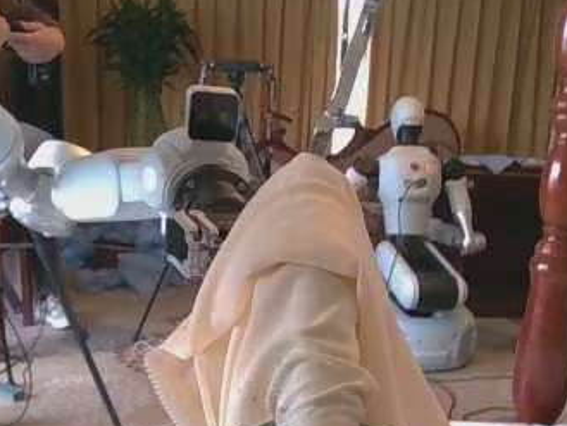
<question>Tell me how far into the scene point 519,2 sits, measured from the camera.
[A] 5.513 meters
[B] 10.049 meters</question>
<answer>A</answer>
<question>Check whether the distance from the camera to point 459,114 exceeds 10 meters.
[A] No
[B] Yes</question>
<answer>A</answer>
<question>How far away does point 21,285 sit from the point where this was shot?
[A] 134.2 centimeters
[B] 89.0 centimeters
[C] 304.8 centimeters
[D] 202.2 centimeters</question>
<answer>C</answer>
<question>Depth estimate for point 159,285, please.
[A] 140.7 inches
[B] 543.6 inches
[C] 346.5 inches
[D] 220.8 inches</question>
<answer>A</answer>
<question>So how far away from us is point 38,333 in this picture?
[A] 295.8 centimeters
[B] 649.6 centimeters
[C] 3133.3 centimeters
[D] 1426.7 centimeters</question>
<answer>A</answer>
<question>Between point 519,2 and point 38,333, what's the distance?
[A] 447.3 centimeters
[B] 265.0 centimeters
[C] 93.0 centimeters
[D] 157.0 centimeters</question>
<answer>A</answer>
